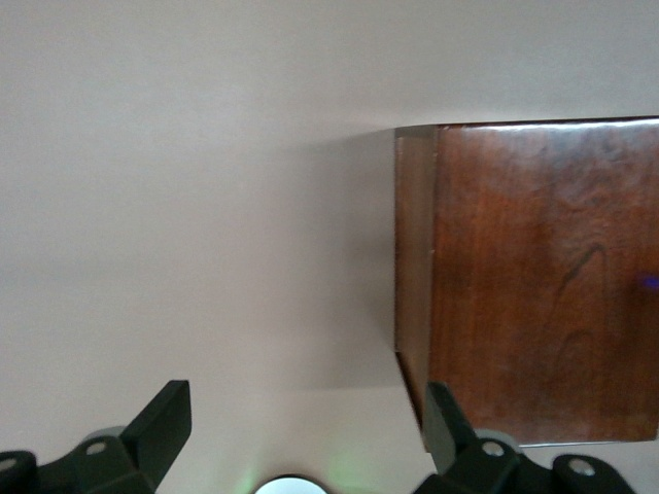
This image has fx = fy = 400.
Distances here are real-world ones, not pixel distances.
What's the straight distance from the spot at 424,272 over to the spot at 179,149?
approx 37.3 cm
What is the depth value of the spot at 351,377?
Maybe 65.4 cm.
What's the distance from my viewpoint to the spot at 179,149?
Approximately 54.8 cm.
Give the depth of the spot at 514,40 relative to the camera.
It's about 51.6 cm away.
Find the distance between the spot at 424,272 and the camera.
Its depth is about 40.8 cm.
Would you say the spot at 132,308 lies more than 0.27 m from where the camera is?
Yes
